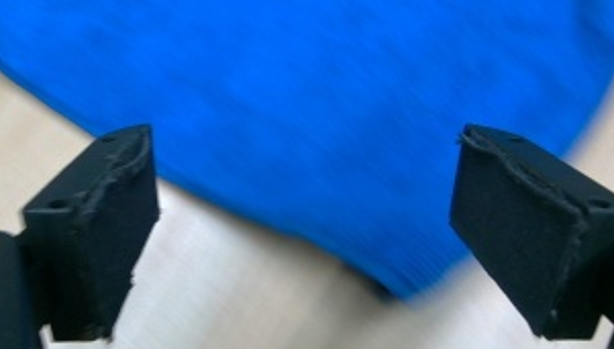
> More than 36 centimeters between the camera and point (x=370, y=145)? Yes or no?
no
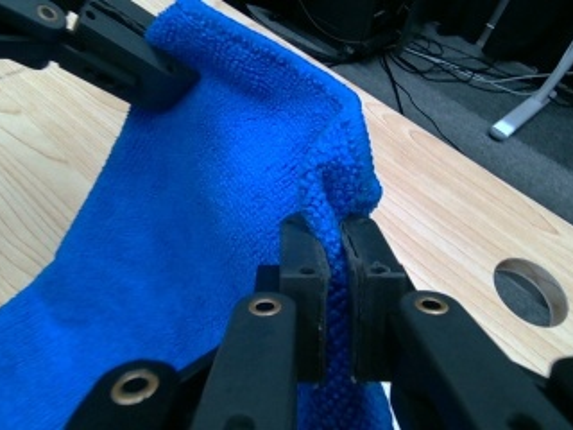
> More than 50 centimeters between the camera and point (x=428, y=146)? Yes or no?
no
